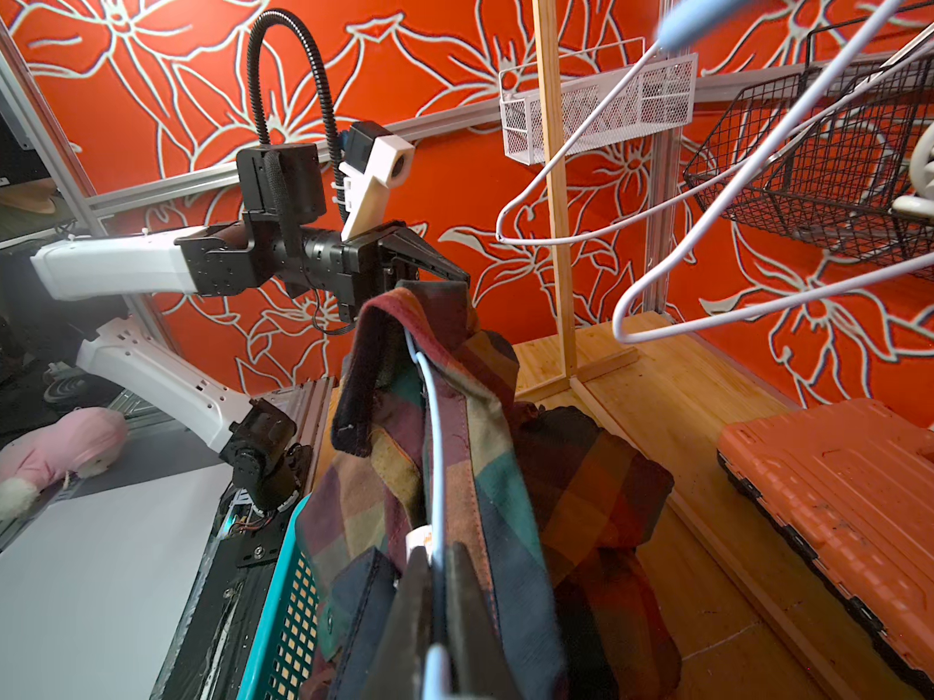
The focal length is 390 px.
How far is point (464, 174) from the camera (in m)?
0.725
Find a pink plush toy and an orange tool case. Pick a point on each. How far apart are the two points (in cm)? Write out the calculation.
Pink plush toy: pixel (75, 445), depth ≈ 70.3 cm
Orange tool case: pixel (896, 523), depth ≈ 35.4 cm
Gap in the image plane ≈ 106.5 cm
Depth gap = 70.3 − 35.4 = 34.9 cm
Straight-line distance = √(gap in the image plane² + depth gap²) = √(106.5² + 34.9²) = 112.1 cm
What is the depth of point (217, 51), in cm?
61.0
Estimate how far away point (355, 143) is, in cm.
30.2
